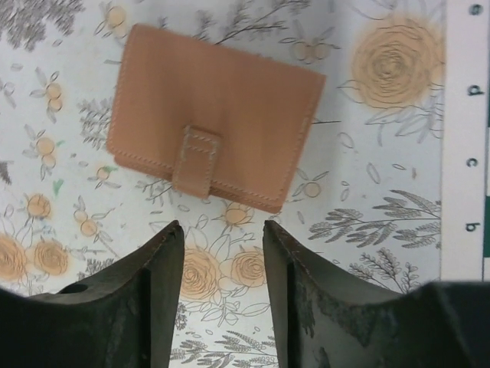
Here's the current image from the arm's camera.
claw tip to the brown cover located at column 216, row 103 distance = 6.5 cm.
